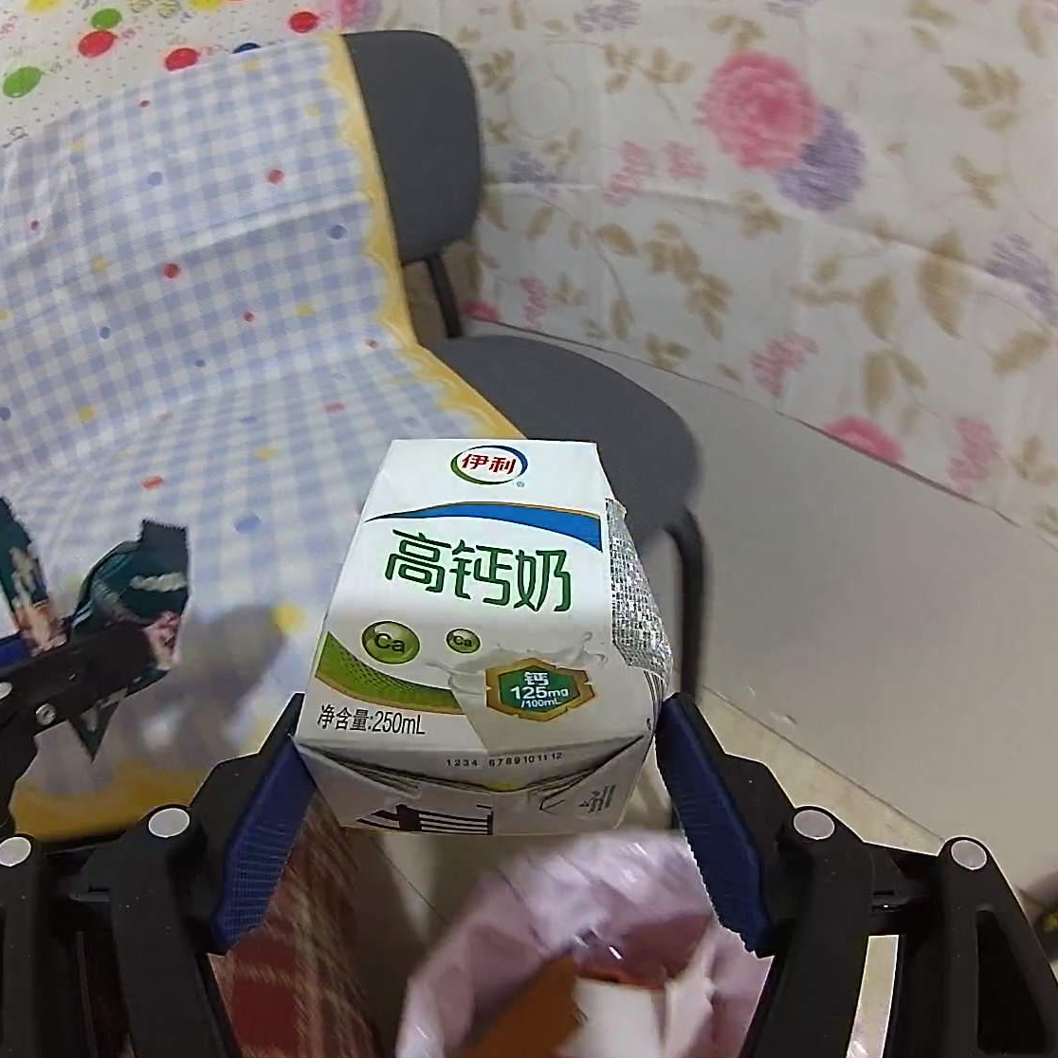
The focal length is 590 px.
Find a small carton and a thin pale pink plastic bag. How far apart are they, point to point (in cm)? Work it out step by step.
Small carton: pixel (490, 679), depth ≈ 11.1 cm
Thin pale pink plastic bag: pixel (611, 888), depth ≈ 32.8 cm
Difference in the image plane ≈ 20.6 cm
Depth difference = 32.8 - 11.1 = 21.7 cm
Total distance = sqrt(difference in the image plane^2 + depth difference^2) = sqrt(20.6^2 + 21.7^2) = 29.9 cm
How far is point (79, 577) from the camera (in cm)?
26.4
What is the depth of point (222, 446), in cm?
38.9
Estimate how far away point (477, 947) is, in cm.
29.7
